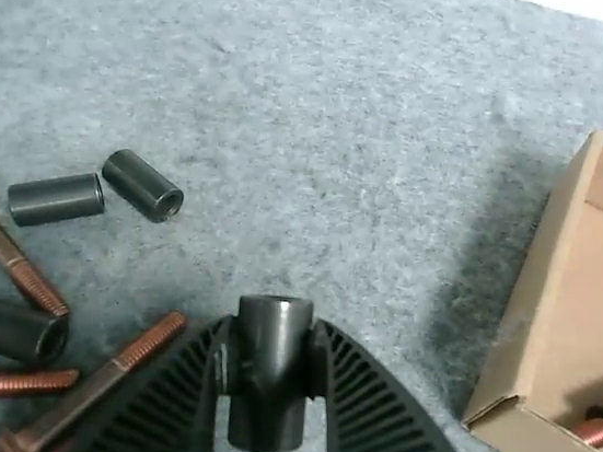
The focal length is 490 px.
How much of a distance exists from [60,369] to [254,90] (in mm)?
168

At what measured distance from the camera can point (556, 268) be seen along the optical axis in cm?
17.6

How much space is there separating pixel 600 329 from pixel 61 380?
0.21 meters

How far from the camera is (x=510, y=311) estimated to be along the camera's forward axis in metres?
0.20

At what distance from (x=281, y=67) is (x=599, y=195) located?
17.9 centimetres

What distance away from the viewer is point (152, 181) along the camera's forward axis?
0.20m

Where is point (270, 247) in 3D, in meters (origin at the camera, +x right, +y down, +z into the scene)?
(-0.013, 0.009, 0.209)

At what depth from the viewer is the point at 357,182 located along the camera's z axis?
0.785 feet

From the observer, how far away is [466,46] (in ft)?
1.07

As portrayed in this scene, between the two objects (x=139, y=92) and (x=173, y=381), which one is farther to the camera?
(x=139, y=92)

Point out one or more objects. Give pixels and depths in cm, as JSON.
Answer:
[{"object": "black sleeve", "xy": [269, 404], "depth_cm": 11.2}]

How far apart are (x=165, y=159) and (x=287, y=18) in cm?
14.2

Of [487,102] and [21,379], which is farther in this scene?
[487,102]

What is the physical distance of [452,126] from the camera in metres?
0.28

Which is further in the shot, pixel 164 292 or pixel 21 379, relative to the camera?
pixel 164 292

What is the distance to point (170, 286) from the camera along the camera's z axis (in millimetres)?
192

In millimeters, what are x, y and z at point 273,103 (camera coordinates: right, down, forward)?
(-15, -65, 264)

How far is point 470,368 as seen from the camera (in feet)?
0.62
